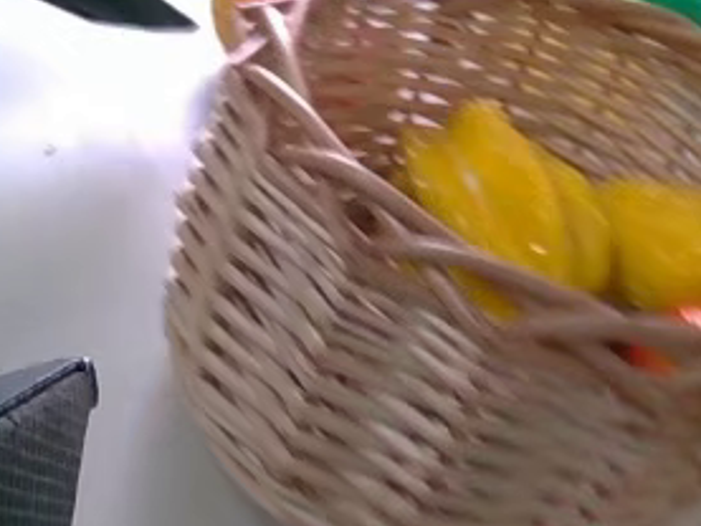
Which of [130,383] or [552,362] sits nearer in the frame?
[552,362]

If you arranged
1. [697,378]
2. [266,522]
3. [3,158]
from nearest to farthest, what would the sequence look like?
[697,378] < [266,522] < [3,158]

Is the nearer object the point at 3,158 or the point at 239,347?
the point at 239,347

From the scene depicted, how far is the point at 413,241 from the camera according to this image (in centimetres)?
19.5

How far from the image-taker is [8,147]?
375mm

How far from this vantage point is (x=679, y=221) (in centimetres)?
32.2

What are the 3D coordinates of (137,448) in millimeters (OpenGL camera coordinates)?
(-58, -51, -273)

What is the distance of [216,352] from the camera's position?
249 mm

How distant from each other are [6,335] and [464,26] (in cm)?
18.1

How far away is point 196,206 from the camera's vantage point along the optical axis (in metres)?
0.255

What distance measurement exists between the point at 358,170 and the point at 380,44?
0.132 meters

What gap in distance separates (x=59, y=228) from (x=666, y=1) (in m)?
0.316

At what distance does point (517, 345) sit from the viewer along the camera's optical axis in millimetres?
195

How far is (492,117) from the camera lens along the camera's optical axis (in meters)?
0.331

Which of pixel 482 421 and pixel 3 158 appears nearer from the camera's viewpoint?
pixel 482 421

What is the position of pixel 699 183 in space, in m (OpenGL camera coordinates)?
(0.124, 0.028, -0.356)

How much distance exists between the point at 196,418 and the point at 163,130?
17.6cm

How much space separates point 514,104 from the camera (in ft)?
1.207

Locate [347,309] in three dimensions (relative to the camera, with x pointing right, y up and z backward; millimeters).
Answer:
(0, -10, -209)

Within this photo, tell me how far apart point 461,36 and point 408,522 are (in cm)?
18.2

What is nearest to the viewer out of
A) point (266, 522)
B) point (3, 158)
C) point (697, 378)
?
point (697, 378)

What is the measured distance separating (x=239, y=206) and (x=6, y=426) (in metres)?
0.153

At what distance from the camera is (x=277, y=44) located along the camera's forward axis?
0.244 meters
